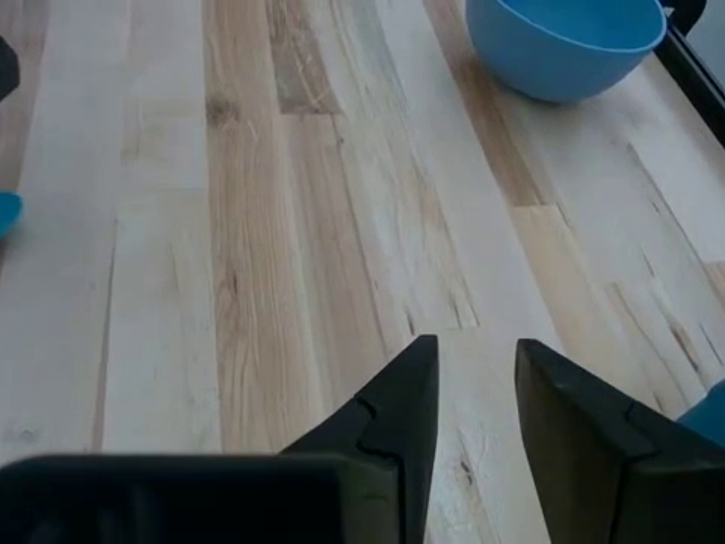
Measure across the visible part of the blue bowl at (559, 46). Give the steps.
Real size ≈ 11.7 cm
Edges: (478, 51), (650, 51)
Size in the image = 650 − 478 = 172 px
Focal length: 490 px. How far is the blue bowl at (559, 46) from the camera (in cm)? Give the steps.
Depth = focal length × real size ÷ size in the image = 490 × 11.7 ÷ 172 = 33.3 cm
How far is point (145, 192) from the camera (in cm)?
26.0
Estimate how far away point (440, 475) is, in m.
0.221
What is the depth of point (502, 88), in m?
0.387
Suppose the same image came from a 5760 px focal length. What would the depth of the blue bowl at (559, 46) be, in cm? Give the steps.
Depth = focal length × real size ÷ size in the image = 5760 × 11.7 ÷ 172 = 391.8 cm
